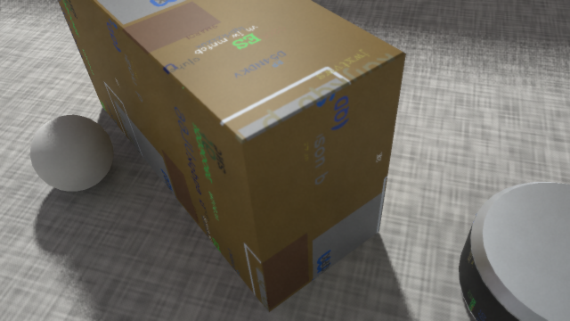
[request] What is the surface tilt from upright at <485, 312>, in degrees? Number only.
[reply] 0
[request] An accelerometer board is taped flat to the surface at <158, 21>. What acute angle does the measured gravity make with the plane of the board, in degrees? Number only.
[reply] 90
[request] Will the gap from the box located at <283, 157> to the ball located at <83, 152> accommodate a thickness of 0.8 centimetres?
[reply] yes
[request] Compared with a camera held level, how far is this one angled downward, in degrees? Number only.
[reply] 46
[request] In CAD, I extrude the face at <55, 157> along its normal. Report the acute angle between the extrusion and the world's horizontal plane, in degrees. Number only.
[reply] 39
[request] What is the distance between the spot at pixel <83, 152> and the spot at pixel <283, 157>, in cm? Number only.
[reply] 14.6
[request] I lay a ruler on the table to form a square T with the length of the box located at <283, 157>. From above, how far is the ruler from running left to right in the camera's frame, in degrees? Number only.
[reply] 35
